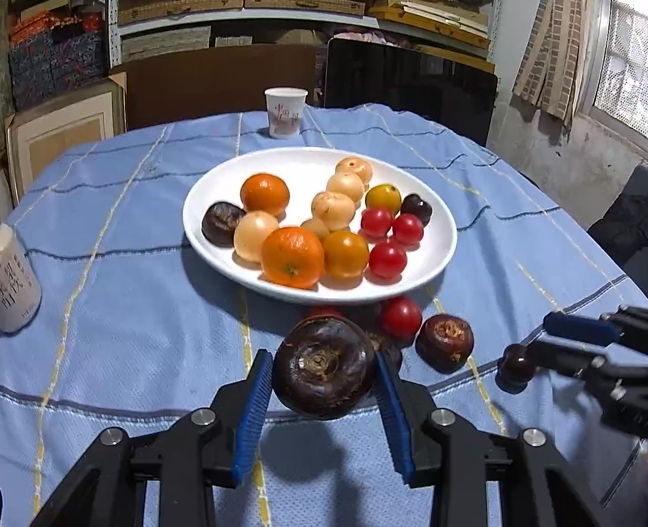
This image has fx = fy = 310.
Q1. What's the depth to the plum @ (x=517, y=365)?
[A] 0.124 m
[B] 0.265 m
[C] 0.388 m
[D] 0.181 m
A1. [D]

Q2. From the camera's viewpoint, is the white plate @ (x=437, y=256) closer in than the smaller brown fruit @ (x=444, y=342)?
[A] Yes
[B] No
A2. [B]

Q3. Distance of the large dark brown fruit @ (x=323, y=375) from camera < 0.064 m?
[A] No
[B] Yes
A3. [A]

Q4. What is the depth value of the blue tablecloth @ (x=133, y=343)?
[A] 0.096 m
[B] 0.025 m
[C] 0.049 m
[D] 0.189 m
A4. [D]

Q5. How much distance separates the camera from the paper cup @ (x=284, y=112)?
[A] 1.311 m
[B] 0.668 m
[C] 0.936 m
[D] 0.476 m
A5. [D]

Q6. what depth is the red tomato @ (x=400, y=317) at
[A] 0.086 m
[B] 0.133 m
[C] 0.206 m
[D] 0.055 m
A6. [C]

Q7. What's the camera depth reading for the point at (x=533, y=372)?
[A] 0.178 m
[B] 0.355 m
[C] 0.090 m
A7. [A]

